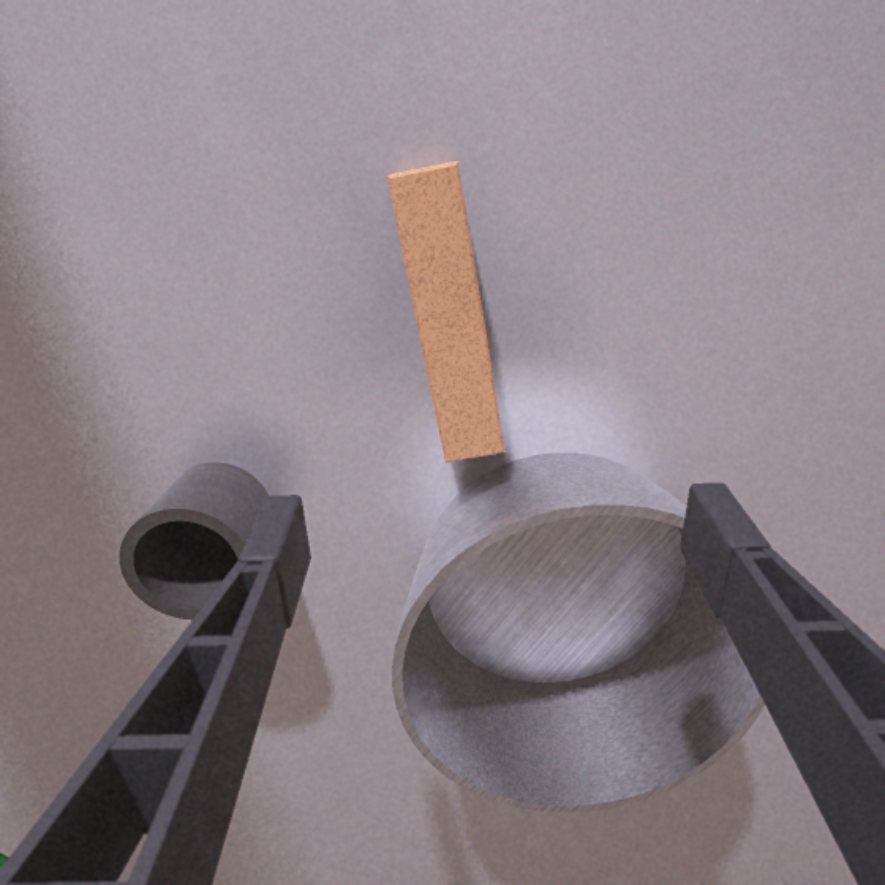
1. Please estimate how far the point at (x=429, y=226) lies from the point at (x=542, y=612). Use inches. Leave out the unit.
6
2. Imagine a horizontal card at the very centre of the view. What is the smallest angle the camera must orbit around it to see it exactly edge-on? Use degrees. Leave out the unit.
67
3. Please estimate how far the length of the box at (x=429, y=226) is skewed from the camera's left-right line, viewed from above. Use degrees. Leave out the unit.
79
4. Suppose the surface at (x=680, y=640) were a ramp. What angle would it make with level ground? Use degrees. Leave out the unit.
79
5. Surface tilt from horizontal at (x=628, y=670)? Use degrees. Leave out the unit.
78
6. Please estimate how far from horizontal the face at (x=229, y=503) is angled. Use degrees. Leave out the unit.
88
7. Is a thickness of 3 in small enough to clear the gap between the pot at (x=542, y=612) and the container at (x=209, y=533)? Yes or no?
no
